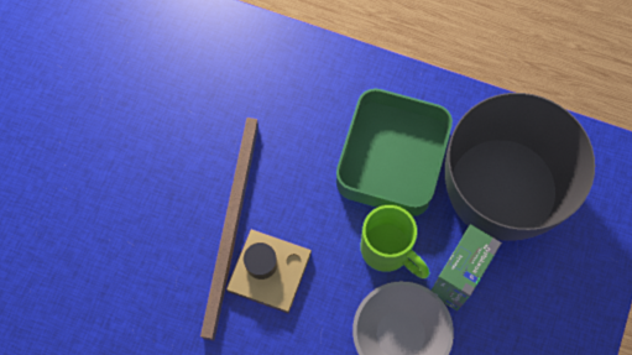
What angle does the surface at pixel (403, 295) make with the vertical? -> About 40°
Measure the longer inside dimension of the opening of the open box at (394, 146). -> About 142 millimetres
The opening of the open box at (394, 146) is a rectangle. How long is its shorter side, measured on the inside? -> About 123 millimetres
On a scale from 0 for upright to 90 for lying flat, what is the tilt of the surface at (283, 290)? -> About 90°
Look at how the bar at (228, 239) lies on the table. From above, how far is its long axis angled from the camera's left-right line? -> About 80°
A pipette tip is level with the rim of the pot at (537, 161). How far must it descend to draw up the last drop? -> About 109 millimetres
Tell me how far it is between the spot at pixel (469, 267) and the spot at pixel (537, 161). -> About 229 millimetres
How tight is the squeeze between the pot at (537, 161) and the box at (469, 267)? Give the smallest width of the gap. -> About 12 millimetres
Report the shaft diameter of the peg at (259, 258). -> About 42 millimetres
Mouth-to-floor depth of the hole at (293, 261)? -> About 6 millimetres
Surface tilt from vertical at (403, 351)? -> About 88°
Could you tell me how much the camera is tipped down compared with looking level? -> About 70°
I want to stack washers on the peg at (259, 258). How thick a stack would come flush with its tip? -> About 28 millimetres
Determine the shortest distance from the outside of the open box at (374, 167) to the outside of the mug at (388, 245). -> About 17 millimetres
